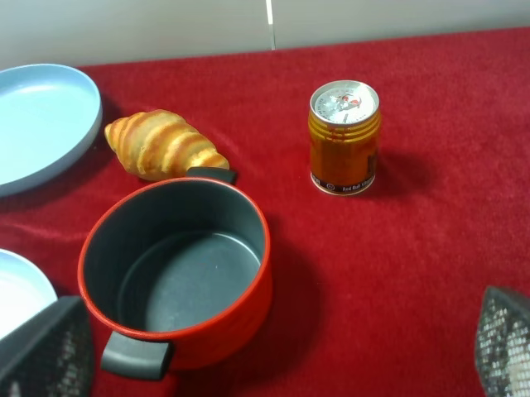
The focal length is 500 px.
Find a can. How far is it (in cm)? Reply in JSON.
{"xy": [344, 115], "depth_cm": 43.9}
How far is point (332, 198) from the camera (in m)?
0.492
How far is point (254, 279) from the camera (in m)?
0.358
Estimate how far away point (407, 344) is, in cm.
39.3
